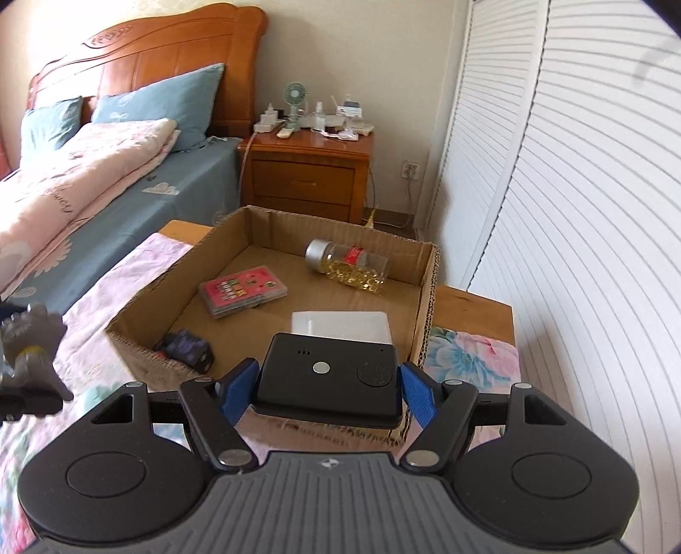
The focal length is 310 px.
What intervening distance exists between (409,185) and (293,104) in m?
0.688

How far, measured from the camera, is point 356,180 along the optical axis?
3.555 ft

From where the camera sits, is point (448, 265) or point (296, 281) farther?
point (448, 265)

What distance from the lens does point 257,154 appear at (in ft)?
3.451

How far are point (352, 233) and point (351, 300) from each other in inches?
3.23

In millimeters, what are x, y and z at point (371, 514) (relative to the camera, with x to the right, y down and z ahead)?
(7, 37, 43)

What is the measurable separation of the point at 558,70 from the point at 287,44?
45.90 inches

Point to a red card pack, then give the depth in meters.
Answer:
(243, 290), 0.341 meters

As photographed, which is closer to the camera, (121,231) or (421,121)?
(121,231)

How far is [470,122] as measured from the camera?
92.8cm

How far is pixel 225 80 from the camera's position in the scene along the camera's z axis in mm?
1043

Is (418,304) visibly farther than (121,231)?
No

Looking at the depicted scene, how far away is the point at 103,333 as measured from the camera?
312mm

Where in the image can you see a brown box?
(426, 290)

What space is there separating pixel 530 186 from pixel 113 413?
65.4 cm

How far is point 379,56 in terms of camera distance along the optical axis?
1078mm

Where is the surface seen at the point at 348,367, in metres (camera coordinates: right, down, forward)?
(0.008, 0.031, 0.130)

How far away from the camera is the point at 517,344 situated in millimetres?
494

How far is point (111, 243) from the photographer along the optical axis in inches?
23.59
